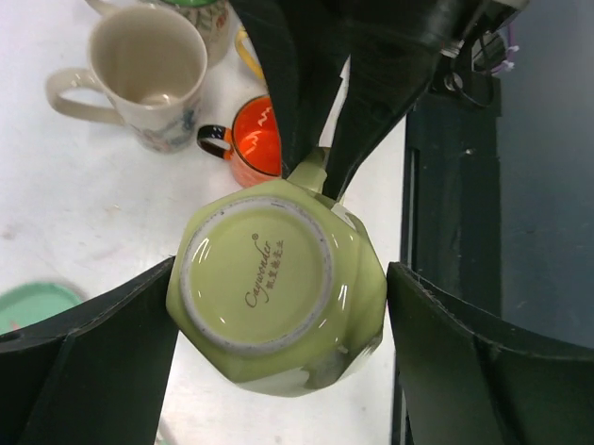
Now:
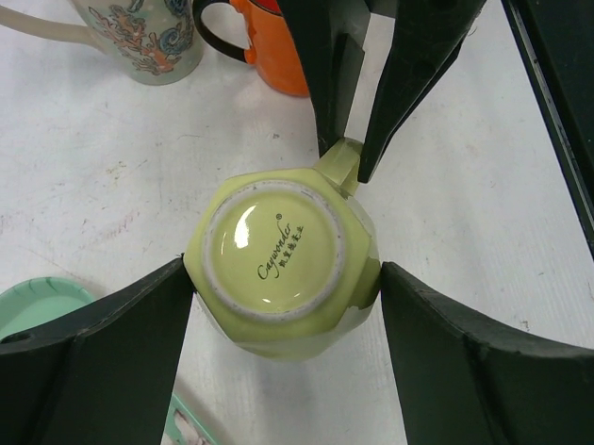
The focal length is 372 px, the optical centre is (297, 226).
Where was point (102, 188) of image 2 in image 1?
[99, 221]
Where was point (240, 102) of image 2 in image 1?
[212, 183]
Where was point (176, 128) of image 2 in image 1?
[162, 191]
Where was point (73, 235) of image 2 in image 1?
[71, 251]
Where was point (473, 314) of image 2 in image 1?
on the gripper
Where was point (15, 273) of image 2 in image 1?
[22, 269]
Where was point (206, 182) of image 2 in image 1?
[175, 237]
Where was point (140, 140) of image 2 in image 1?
[134, 192]
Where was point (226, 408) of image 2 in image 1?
hidden
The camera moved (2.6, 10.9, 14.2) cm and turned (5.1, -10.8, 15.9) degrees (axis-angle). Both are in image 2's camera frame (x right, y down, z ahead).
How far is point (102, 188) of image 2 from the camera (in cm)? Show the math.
In image 1: (99, 221)
Lens distortion: small
Corrected for the turn = (99, 221) rotated by (-5.1, 10.8, -15.9) degrees = (190, 295)
Parallax in y = 295 - 188 = 107 px
Pixels from centre = 295 - 226 = 69 px
Depth = (focal length * move down - pixels from centre * move ahead) / parallax = (372 * 10.9 - 69 * 14.2) / 107 = (4054.8 - 979.8) / 107 = 3075 / 107 = 28.7 cm
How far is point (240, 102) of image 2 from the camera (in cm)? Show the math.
In image 1: (212, 183)
Lens distortion: small
Corrected for the turn = (212, 183) rotated by (-5.1, 10.8, -15.9) degrees = (279, 231)
Parallax in y = 231 - 102 = 129 px
Pixels from centre = 231 - 226 = 5 px
Depth = (focal length * move down - pixels from centre * move ahead) / parallax = (372 * 10.9 - 5 * 14.2) / 129 = (4054.8 - 71) / 129 = 3983.8 / 129 = 30.9 cm
